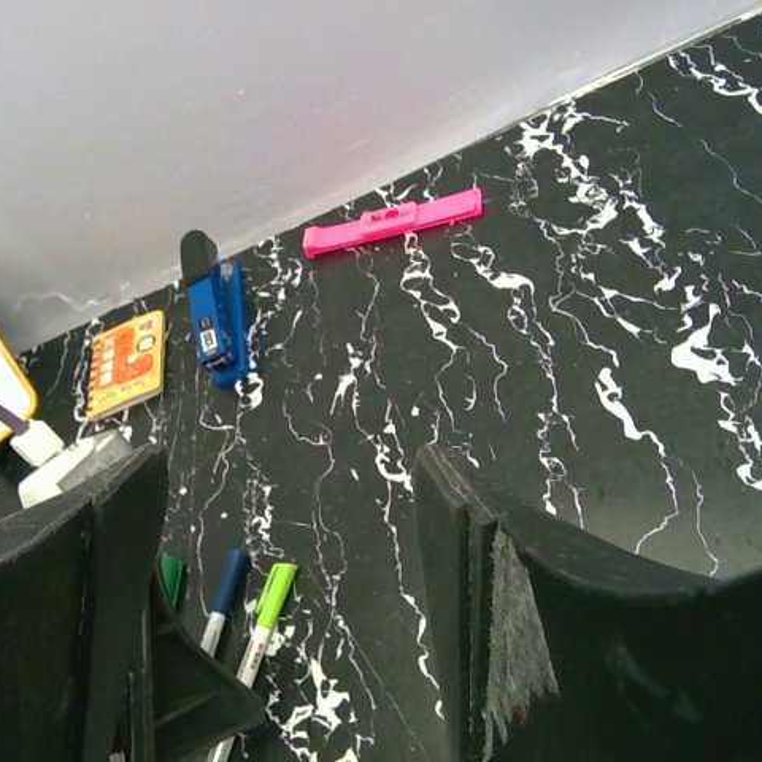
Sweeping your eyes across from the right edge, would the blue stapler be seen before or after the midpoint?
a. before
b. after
b
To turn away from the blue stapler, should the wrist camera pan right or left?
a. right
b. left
a
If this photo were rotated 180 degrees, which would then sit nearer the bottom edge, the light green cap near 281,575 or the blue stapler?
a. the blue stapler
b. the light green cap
a
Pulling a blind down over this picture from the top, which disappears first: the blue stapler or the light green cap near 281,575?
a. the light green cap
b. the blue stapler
b
